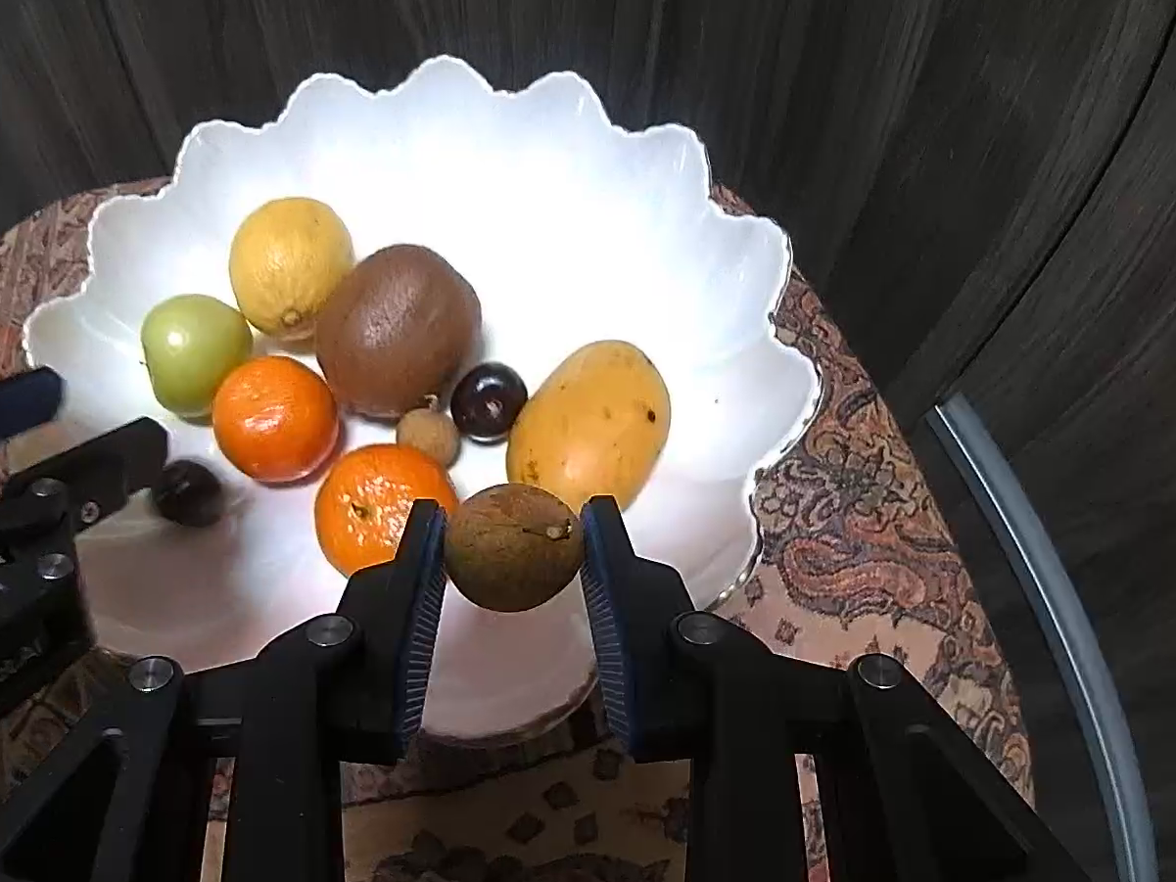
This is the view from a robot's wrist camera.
Q: What's the depth of the white scalloped bowl in this frame? A rough figure will do. Answer in a sentence.
A: The camera depth at the white scalloped bowl is 26 cm.
Q: What's the depth of the patterned cloth in this frame? A rough figure will do. Answer in a sentence.
A: The camera depth at the patterned cloth is 14 cm.
Q: What's the depth of the small tan round fruit at pixel 511,546 in this frame? A rough figure will do. Answer in a sentence.
A: The camera depth at the small tan round fruit at pixel 511,546 is 10 cm.
Q: What's the depth of the brown round fruit at pixel 402,321 in this frame? A rough figure will do. Answer in a sentence.
A: The camera depth at the brown round fruit at pixel 402,321 is 20 cm.
Q: With the gripper opened to 3 cm, will the brown round fruit at pixel 402,321 fit between the fingers?
A: no
